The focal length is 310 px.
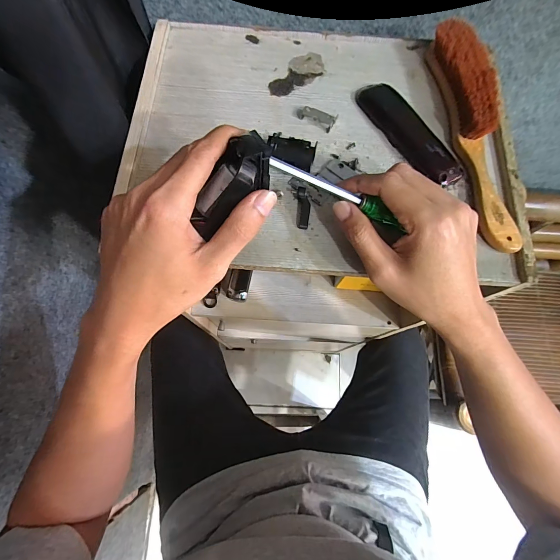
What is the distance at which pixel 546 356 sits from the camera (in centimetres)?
90.3

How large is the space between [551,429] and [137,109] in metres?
0.497

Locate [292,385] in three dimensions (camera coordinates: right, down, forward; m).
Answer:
(0.045, 0.384, 1.127)

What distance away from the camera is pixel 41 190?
0.468 m

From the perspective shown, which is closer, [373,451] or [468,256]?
[468,256]

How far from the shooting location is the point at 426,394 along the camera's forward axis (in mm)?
606

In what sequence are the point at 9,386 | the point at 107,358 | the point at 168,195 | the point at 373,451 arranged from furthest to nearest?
the point at 373,451 → the point at 9,386 → the point at 107,358 → the point at 168,195

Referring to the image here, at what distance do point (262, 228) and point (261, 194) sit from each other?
0.089m

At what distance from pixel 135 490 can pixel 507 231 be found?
104.8 centimetres

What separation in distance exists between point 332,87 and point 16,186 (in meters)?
0.434

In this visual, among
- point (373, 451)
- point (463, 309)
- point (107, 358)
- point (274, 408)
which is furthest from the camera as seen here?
point (274, 408)

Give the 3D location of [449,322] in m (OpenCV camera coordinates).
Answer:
(0.136, 0.034, 0.248)

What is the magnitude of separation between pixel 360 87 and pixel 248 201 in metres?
0.241

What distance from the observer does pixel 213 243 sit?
0.709 feet

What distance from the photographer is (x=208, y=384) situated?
619 millimetres

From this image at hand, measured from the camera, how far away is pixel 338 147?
1.078ft

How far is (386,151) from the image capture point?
329 mm

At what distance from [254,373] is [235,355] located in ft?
0.317

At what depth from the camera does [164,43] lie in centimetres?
35.6

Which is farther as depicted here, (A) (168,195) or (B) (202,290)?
(B) (202,290)

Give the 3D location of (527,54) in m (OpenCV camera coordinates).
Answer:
(0.329, -0.300, 0.412)

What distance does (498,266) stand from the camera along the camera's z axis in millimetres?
296

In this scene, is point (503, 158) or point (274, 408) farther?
point (274, 408)
